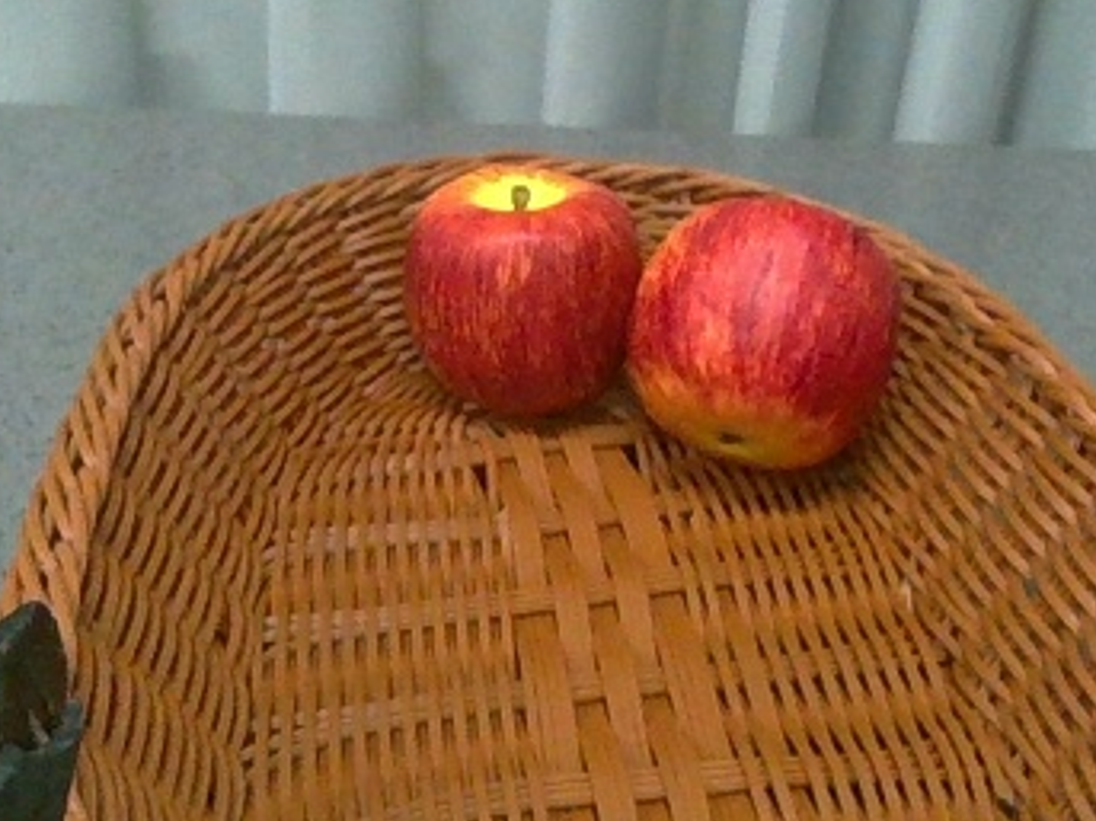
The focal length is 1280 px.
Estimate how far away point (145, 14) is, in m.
0.664
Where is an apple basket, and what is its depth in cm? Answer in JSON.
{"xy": [538, 758], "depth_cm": 26.7}
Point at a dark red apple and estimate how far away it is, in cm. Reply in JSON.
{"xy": [522, 257], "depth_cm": 33.5}
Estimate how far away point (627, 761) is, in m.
0.267
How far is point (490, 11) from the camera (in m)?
0.649
